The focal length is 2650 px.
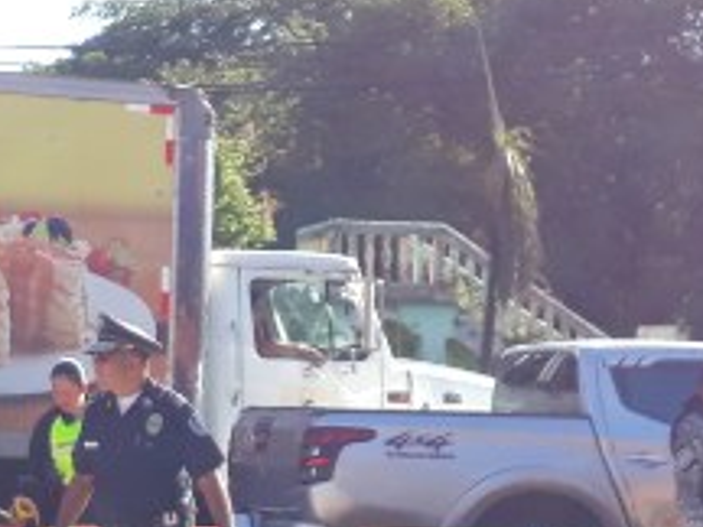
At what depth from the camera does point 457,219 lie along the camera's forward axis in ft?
147

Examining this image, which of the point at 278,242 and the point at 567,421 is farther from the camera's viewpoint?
the point at 278,242

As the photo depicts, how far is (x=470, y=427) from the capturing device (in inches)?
563

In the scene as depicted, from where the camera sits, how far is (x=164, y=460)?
393 inches

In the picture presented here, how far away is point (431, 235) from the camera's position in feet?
107

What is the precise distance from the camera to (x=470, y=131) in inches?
1838

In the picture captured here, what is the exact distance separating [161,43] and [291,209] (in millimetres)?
11727

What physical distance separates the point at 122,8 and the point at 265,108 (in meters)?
11.1

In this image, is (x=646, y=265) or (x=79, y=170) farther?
(x=646, y=265)

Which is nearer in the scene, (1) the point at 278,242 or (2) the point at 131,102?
(2) the point at 131,102

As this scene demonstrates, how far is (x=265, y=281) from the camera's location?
19.3 metres

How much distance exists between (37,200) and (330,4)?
39.2 metres

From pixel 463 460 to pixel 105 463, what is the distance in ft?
14.8

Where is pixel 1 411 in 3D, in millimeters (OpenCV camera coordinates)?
(-2096, 889, 16102)

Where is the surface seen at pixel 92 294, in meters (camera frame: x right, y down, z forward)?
(-1.58, 0.19, 16.37)

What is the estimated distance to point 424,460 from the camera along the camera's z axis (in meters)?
14.2

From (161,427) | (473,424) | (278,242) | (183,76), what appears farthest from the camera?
(183,76)

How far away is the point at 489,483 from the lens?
14.3 meters

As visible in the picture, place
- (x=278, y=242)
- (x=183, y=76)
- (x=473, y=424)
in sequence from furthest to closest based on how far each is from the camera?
(x=183, y=76) > (x=278, y=242) > (x=473, y=424)

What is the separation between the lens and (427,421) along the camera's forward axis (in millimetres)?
14222

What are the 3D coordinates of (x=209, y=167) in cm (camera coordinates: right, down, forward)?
(-90, -61, 1692)

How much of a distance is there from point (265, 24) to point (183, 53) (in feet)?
6.67

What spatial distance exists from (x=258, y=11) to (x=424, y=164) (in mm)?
12843
